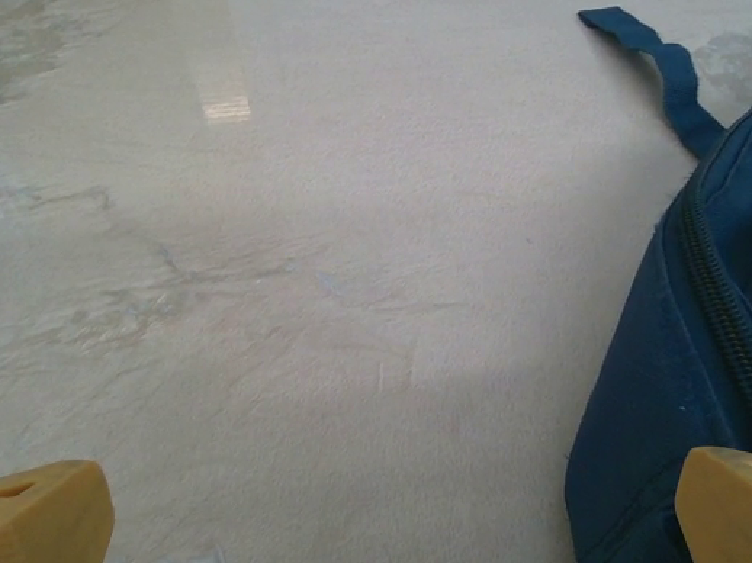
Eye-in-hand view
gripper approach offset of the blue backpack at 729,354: 31 millimeters.
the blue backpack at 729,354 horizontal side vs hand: Right.
